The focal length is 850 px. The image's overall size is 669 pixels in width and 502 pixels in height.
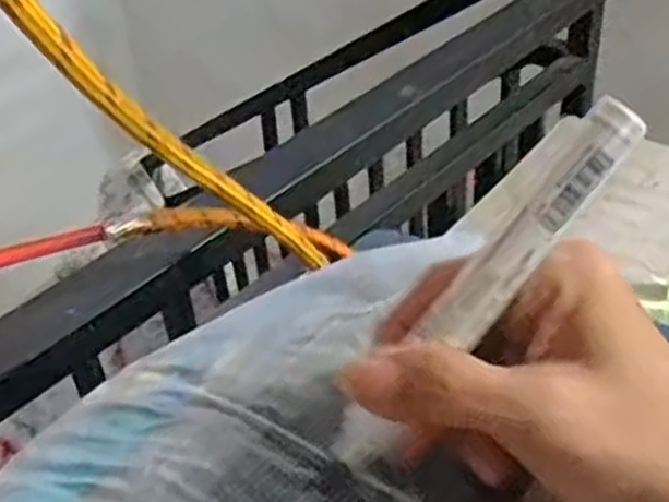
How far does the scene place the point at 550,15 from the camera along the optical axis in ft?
4.061

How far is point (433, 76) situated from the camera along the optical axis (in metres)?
1.530

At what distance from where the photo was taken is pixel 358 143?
67.83 inches

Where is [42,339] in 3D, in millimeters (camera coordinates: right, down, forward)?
(-235, 72, 696)

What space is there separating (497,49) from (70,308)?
2.965ft

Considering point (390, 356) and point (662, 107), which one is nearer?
point (390, 356)

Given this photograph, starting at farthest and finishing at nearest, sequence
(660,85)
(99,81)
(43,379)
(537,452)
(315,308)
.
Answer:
(660,85), (43,379), (99,81), (315,308), (537,452)

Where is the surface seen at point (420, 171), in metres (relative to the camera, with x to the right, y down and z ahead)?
(0.166, -0.152, 1.640)

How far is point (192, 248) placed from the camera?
0.744 meters

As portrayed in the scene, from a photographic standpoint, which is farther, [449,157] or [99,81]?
[449,157]

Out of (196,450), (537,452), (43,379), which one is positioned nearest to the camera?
(537,452)

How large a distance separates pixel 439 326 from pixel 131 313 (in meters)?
0.535

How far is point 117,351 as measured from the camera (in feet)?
2.380

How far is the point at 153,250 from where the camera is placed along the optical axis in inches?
29.08

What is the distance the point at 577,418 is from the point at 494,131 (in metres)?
1.280

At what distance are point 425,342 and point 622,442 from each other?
0.058 meters

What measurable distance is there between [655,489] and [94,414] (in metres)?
0.186

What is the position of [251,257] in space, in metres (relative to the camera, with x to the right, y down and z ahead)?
(-0.072, 0.005, 0.746)

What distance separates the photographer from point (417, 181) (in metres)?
1.656

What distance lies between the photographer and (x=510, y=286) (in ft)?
0.769

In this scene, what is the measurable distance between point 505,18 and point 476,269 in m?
1.177

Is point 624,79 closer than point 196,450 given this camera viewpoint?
No

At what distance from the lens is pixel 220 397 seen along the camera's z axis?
0.948 ft
